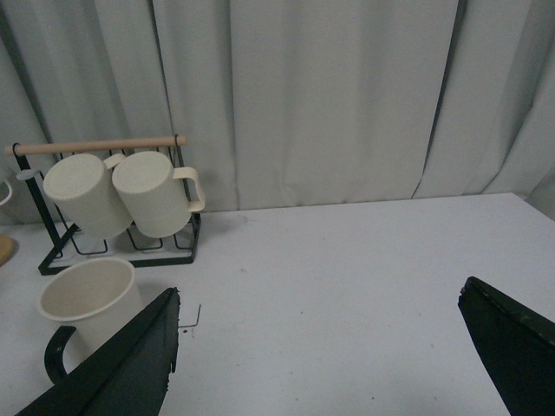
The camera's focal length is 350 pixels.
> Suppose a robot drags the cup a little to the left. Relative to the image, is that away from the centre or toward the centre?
away from the centre
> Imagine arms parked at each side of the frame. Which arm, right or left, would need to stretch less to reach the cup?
left
